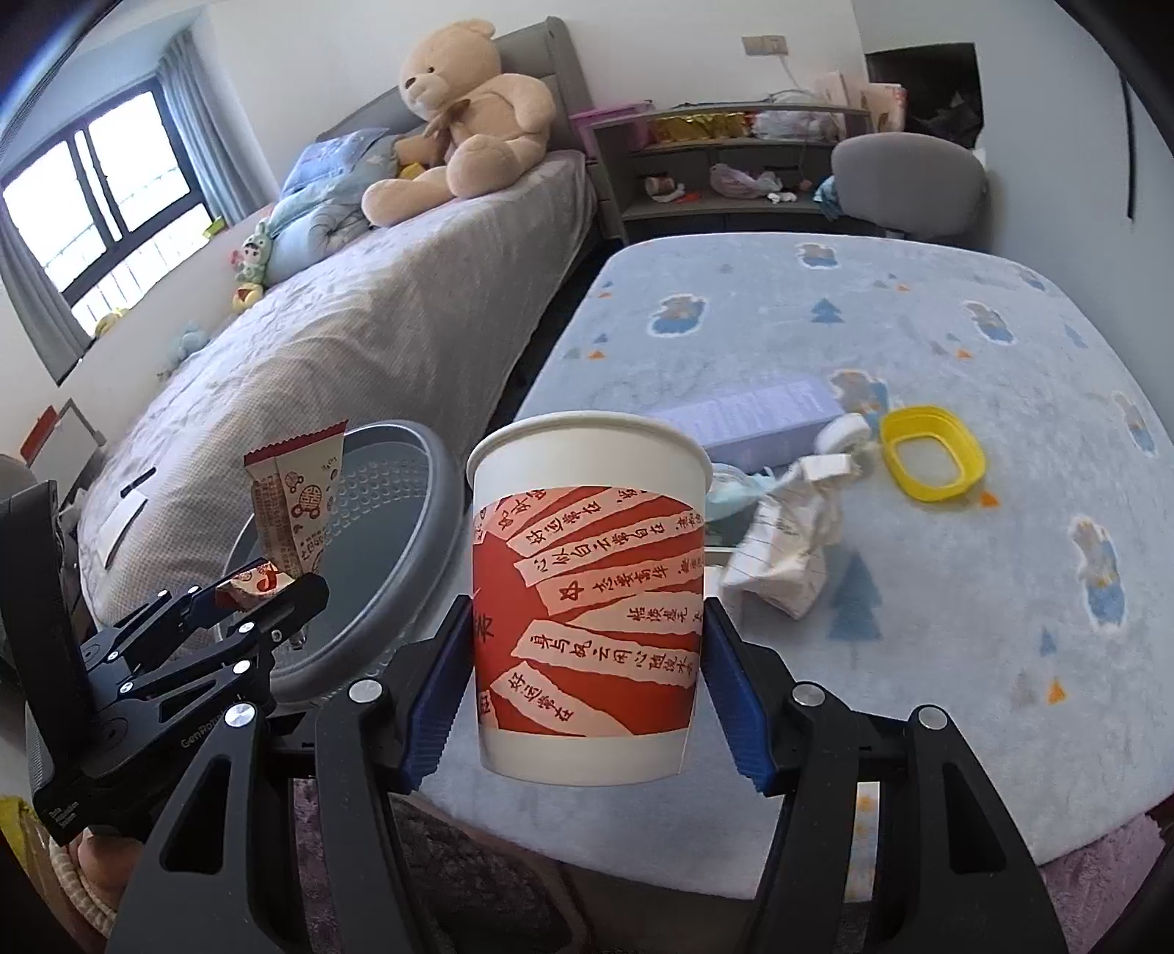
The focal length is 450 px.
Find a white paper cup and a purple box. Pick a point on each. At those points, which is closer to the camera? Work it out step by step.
White paper cup: at (588, 505), depth ≈ 9.4 cm
Purple box: at (768, 425), depth ≈ 25.1 cm
Compare the depths: 9.4 < 25.1
Closer to the camera: white paper cup
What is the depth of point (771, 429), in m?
0.248
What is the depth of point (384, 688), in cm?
7.2
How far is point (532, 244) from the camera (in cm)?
108.6
